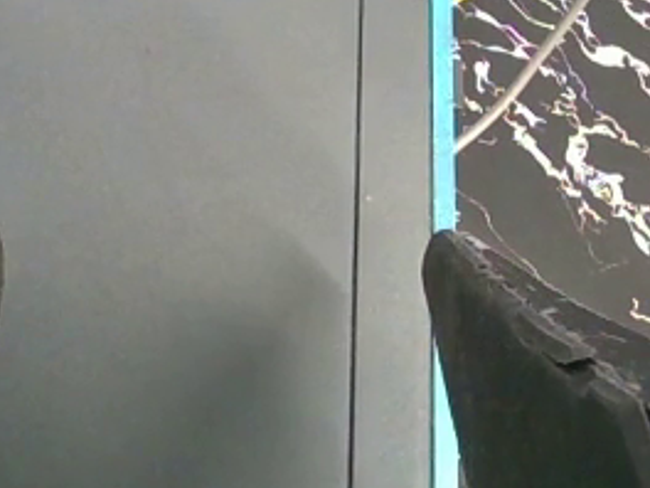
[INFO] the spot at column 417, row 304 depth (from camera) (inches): 7.2
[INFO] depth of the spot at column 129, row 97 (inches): 6.7
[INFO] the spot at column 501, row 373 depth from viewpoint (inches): 4.7
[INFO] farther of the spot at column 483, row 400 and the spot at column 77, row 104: spot at column 77, row 104
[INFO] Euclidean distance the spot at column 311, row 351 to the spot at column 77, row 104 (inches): 2.4
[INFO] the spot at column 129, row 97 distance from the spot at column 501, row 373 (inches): 3.4
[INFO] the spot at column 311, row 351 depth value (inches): 6.8
